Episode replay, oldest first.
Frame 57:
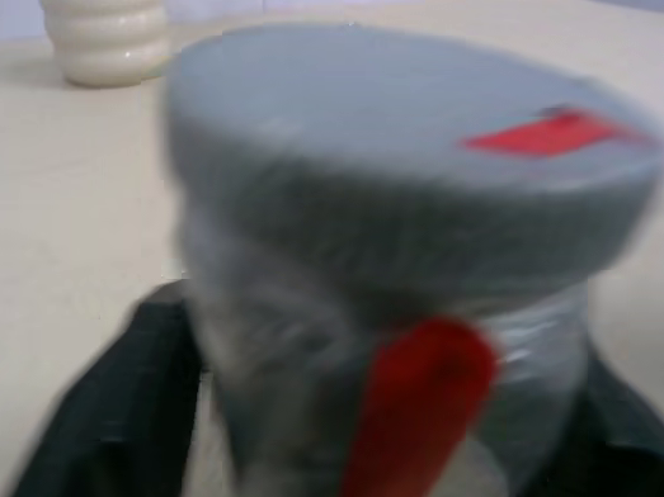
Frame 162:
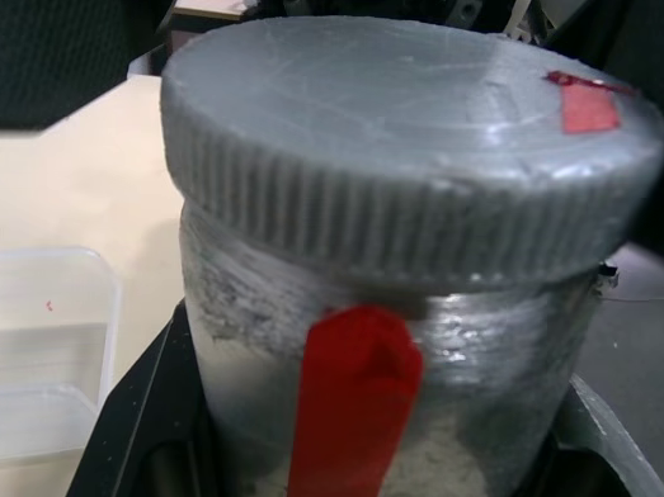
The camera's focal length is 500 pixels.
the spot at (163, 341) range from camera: 72 millimeters
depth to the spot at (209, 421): 63 millimeters
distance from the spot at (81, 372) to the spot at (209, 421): 213 millimeters
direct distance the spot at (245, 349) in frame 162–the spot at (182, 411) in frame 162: 13 millimeters
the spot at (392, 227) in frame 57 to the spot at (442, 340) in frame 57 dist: 15 millimeters
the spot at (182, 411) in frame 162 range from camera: 60 millimeters
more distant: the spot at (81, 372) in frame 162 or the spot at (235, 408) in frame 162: The spot at (81, 372) in frame 162
